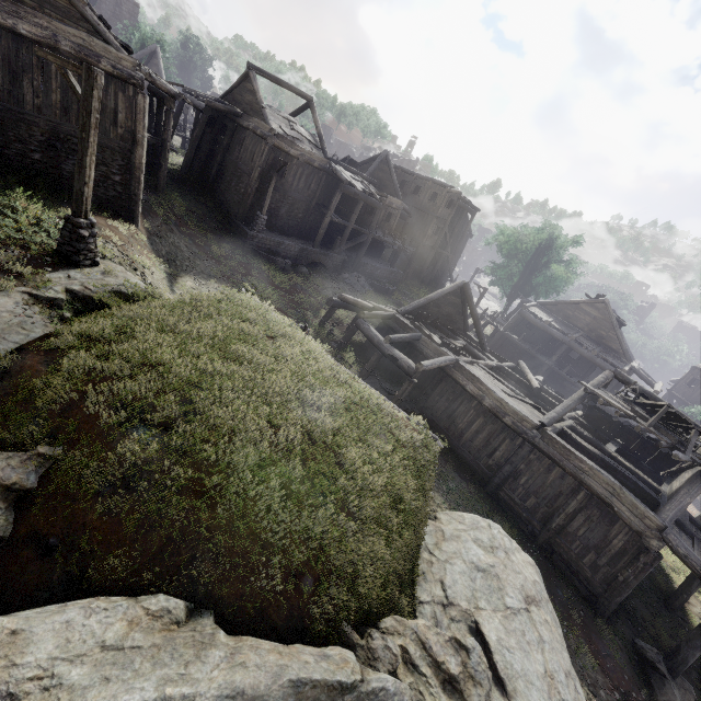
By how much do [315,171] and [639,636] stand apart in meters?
29.1

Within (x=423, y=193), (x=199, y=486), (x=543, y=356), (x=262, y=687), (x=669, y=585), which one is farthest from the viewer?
(x=423, y=193)

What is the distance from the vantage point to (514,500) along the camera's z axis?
14250 mm

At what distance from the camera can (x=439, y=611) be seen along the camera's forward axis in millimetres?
8484

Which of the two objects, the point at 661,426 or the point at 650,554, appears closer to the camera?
the point at 650,554

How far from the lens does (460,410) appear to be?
16.2 meters

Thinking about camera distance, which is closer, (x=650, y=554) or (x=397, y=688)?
(x=397, y=688)

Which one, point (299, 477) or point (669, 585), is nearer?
point (299, 477)

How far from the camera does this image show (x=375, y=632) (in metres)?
5.80

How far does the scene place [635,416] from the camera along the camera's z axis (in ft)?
44.6

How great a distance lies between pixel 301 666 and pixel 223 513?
2332mm

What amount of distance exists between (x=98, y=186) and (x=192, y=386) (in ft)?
40.6

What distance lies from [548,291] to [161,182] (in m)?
41.2

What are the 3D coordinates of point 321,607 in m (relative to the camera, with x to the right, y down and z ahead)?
(-0.47, 4.13, 5.63)

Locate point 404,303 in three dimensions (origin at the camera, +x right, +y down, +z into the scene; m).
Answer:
(4.85, -4.16, 31.34)

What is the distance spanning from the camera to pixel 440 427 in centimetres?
1672

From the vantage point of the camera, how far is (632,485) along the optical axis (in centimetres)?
1363

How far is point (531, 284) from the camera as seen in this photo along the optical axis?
39281 millimetres

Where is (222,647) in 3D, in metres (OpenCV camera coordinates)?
(-1.59, 3.72, 4.38)

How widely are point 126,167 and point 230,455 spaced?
1421cm

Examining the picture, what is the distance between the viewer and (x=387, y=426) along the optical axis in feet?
30.8

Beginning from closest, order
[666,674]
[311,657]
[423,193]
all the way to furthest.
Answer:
[311,657]
[666,674]
[423,193]

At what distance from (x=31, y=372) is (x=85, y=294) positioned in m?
3.56
